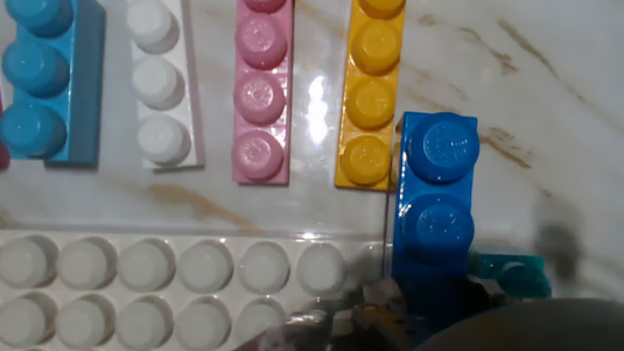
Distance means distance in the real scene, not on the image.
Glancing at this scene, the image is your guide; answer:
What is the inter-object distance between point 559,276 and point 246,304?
0.191 meters

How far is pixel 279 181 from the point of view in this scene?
1.007 feet

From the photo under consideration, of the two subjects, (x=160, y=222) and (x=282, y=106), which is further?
(x=160, y=222)

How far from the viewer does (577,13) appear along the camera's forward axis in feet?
1.050

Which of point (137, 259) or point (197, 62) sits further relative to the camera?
point (197, 62)

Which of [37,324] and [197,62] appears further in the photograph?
[197,62]

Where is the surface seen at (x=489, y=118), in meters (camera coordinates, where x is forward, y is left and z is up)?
(0.322, -0.110, 0.035)

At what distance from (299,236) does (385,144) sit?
0.080 m

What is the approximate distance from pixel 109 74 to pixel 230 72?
7.3 centimetres

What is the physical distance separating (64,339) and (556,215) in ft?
0.959

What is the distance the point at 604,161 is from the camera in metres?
0.320

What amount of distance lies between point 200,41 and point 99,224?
127mm

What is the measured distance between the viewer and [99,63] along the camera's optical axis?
0.324 meters

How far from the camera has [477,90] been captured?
1.057 ft

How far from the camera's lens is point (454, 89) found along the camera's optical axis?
0.322 m

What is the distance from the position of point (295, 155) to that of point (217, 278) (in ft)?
0.286

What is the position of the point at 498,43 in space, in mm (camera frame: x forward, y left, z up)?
(322, -115, 81)

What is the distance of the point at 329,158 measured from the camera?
0.325 meters

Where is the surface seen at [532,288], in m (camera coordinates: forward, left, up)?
(0.246, -0.104, -0.053)

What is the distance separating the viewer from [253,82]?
0.946 ft

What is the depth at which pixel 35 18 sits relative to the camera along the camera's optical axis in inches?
10.78
